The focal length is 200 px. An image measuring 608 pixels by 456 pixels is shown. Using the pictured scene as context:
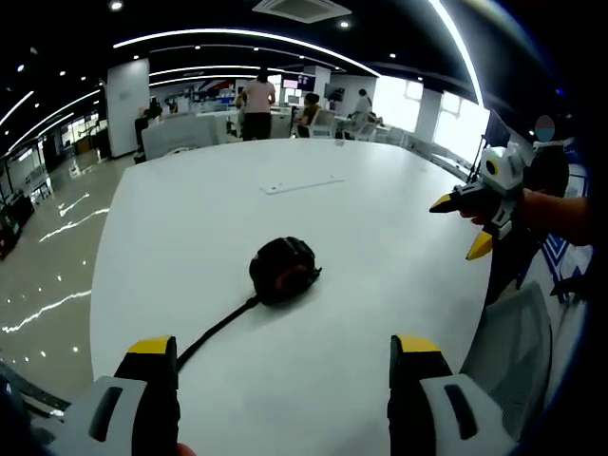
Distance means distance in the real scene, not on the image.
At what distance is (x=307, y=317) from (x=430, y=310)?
22.4 centimetres

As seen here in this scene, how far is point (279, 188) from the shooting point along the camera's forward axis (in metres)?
0.546

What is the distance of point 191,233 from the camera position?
1.204 feet

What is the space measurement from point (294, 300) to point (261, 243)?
0.431 ft

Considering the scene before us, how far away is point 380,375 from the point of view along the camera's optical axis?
0.198 metres

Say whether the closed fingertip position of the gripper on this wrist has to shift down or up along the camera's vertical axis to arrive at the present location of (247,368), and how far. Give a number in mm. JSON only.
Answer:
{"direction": "down", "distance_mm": 92}

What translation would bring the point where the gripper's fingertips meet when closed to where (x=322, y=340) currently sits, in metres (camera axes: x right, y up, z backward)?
(0.035, -0.071, -0.122)

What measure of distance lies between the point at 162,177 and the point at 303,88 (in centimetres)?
425.5

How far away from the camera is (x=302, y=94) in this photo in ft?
11.599

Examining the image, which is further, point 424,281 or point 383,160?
point 383,160

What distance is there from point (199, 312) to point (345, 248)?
0.922 ft

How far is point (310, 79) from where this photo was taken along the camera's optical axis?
3337mm

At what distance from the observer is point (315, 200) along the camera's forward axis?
51.3 centimetres

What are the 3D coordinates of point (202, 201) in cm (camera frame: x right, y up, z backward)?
(-22.3, 9.6, -46.1)

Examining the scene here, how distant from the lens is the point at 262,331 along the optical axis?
240mm

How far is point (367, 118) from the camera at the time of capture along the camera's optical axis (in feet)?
11.028

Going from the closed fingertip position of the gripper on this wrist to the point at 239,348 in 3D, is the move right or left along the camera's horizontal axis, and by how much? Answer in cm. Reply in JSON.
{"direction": "left", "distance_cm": 6.8}

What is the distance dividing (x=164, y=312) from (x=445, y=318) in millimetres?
458

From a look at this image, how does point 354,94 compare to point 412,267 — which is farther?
point 354,94

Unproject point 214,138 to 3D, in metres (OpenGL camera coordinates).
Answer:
(-0.441, 0.577, -0.972)

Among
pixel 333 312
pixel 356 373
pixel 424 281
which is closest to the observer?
pixel 356 373

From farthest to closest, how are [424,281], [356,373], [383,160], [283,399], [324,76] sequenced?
[324,76] > [383,160] > [424,281] > [356,373] > [283,399]

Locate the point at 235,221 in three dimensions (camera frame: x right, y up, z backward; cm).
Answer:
(-12.0, 3.9, -40.9)

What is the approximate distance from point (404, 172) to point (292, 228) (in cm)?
84.4

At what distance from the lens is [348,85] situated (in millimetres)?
5553

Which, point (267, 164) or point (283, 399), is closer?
point (283, 399)

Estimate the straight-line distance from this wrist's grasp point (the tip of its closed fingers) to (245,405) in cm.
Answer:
14.3
